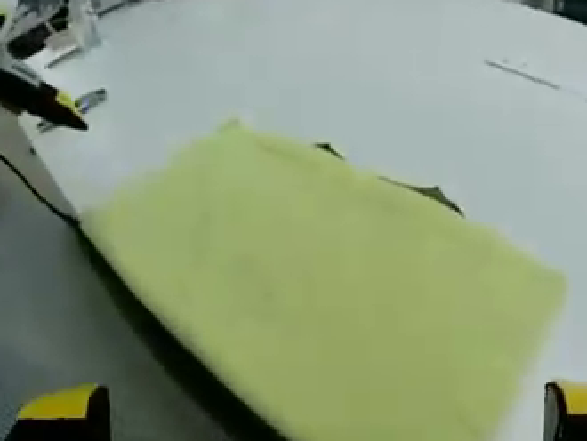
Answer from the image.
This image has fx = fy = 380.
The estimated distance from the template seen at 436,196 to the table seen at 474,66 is 0.329 meters.
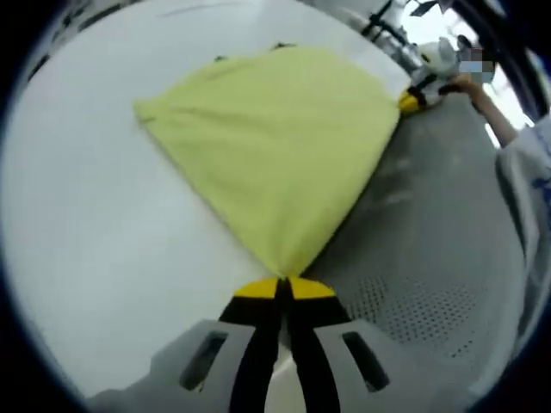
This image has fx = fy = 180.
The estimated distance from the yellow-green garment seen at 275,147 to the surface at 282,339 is 0.155 meters.
